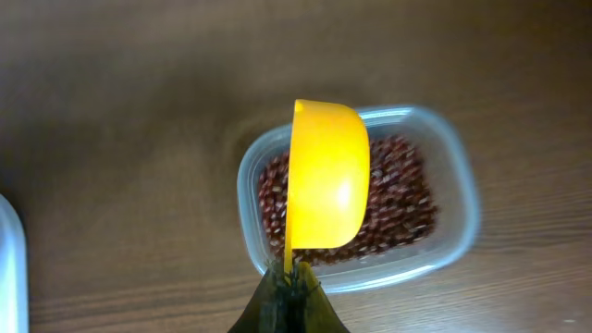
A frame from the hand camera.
The spot at pixel 259,187 is at a depth of 9.0 inches.
The spot at pixel 229,314 appears at a camera distance of 10.2 inches.
The real-world distance between the spot at pixel 83,83 and the spot at pixel 215,42 is approximately 5.5 inches.
The spot at pixel 108,28 sits 12.5 inches from the camera.
